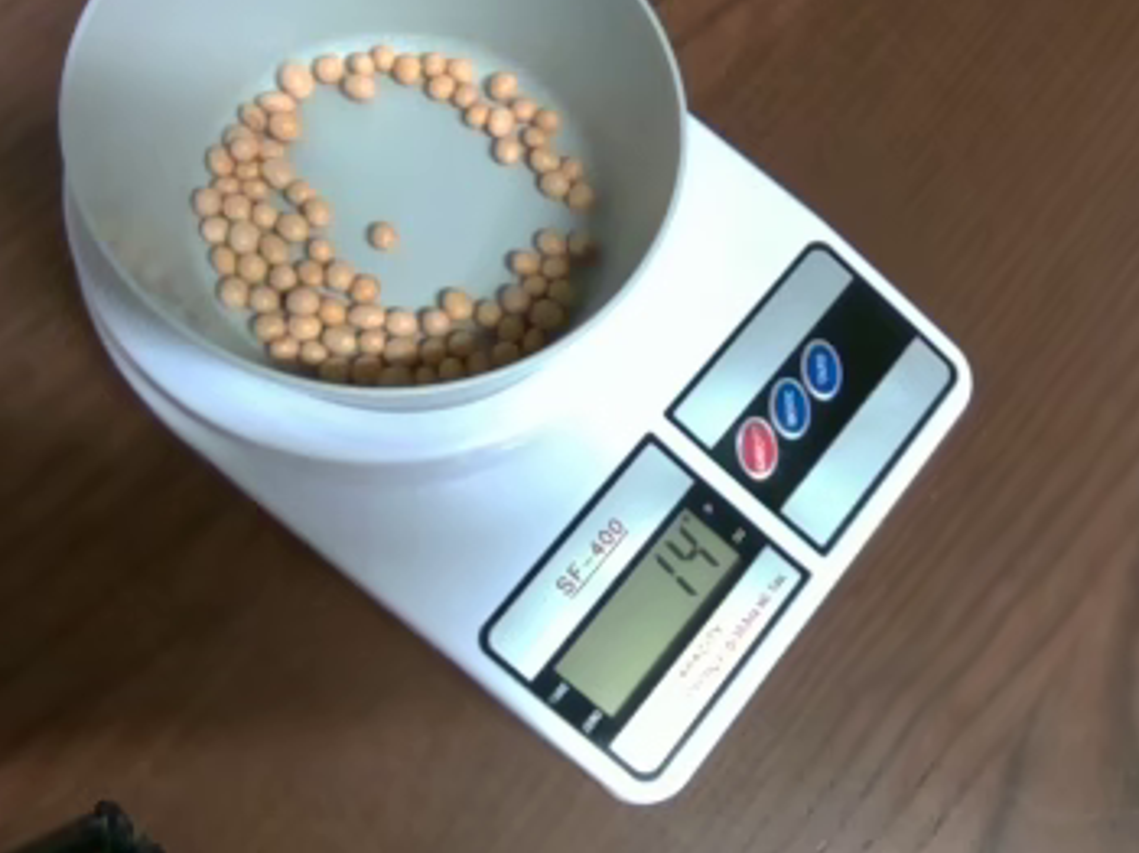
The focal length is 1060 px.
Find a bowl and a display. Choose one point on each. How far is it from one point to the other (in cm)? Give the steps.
Bowl: pixel (222, 4), depth ≈ 23.0 cm
Display: pixel (603, 665), depth ≈ 25.6 cm
Gap across the image ≈ 16.9 cm
Depth gap = 25.6 - 23.0 = 2.6 cm
Distance = √(gap across the image² + depth gap²) = √(16.9² + 2.6²) = 17.1 cm
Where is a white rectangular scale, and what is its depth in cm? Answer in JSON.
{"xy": [613, 561], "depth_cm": 26.1}
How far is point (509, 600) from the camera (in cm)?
25.3
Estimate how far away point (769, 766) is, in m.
0.275
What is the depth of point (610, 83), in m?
0.240
